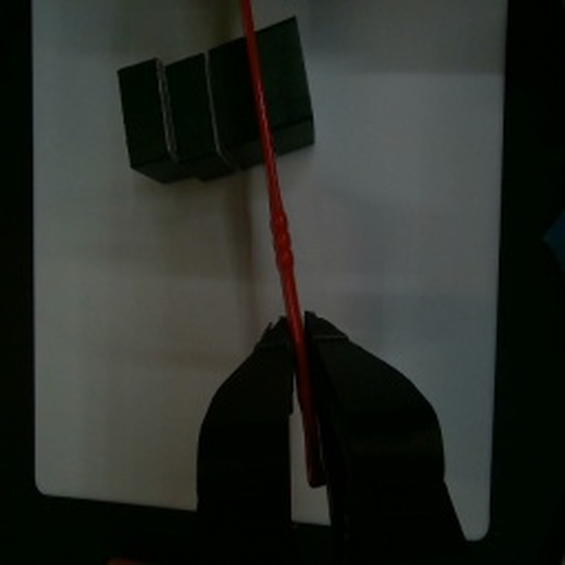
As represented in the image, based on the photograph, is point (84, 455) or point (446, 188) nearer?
point (446, 188)

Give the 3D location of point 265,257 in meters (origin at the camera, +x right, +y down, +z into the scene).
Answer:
(-0.011, -0.011, 0.200)

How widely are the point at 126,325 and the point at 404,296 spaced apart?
0.165m

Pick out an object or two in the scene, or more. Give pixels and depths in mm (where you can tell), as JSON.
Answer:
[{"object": "blade", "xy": [283, 246]}, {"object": "roll", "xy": [199, 111], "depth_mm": 158}]

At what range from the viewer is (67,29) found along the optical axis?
0.210m

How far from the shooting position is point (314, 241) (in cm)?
19.6

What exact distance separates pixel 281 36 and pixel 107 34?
0.124m

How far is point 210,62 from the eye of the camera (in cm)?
15.8

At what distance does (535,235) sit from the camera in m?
0.186

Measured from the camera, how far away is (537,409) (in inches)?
7.40

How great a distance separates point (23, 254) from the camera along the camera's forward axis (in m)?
0.216

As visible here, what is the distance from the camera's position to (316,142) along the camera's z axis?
195mm

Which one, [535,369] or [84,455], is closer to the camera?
[535,369]

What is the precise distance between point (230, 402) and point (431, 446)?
4.5cm

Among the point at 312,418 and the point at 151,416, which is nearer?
the point at 312,418

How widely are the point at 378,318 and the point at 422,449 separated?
0.408 ft

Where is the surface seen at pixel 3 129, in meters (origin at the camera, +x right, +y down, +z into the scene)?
(-0.178, -0.073, 0.216)

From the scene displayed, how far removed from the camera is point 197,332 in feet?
0.673
